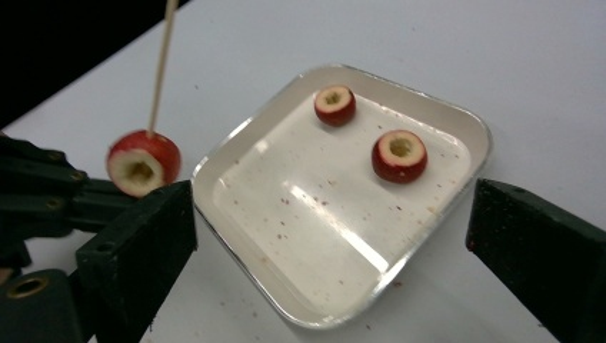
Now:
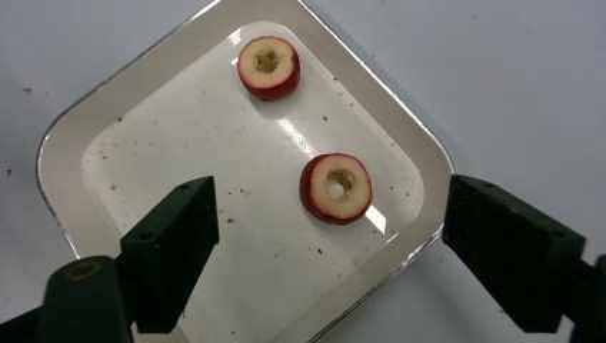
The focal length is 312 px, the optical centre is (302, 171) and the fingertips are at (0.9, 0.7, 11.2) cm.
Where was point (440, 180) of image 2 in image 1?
[477, 135]
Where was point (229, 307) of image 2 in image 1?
[333, 264]
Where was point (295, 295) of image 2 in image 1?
[386, 243]
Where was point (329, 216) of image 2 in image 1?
[398, 166]
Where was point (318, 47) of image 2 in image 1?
[364, 90]
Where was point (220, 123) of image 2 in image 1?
[306, 147]
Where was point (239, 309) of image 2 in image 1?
[342, 264]
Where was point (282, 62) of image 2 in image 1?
[342, 96]
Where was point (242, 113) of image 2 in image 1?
[320, 138]
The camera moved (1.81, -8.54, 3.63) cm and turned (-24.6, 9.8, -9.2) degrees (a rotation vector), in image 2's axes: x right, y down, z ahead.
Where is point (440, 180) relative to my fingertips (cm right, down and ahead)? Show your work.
In image 1: (477, 135)
Lens distortion: small
Corrected for the turn = (477, 135) rotated by (24.6, -9.8, 9.2) degrees = (444, 21)
Shift in y = 21 − 180 = -159 px
Pixels from centre = 21 − 171 = -150 px
Depth = (focal length × move down − pixels from centre × move ahead) / shift = (312 × (-8.54) − (-150) × 3.63) / (-159) = (-2664.48 − (-544.5)) / (-159) = -2119.98 / (-159) = 13.3 cm
Right of the camera = (x − centre x) × depth / focal length = (440 − 302) × 13.3 / 312 = 5.9 cm
Down from the camera = (y − centre y) × depth / focal length = (180 − 171) × 13.3 / 312 = 0.4 cm
From the fingertips = (right, down, depth) − fingertips = (5.9, 0.4, 13.3) − (0.9, 0.7, 11.2) = (5.0, -0.3, 2.1) cm
Between the fingers? no
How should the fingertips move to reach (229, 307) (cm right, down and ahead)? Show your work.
In image 1: (333, 264)
Lens distortion: small
Corrected for the turn = (333, 264) rotated by (24.6, -9.8, 9.2) degrees = (275, 127)
Shift in y = 127 − 307 = -180 px
Pixels from centre = 127 − 171 = -44 px
Depth = (focal length × move down − pixels from centre × move ahead) / shift = (312 × (-8.54) − (-44) × 3.63) / (-180) = (-2664.48 − (-159.72)) / (-180) = -2504.76 / (-180) = 13.9 cm
Right of the camera = (x − centre x) × depth / focal length = (229 − 302) × 13.9 / 312 = -3.3 cm
Down from the camera = (y − centre y) × depth / focal length = (307 − 171) × 13.9 / 312 = 6.1 cm
From the fingertips = (right, down, depth) − fingertips = (-3.3, 6.1, 13.9) − (0.9, 0.7, 11.2) = (-4.2, 5.4, 2.7) cm
Between the fingers? no
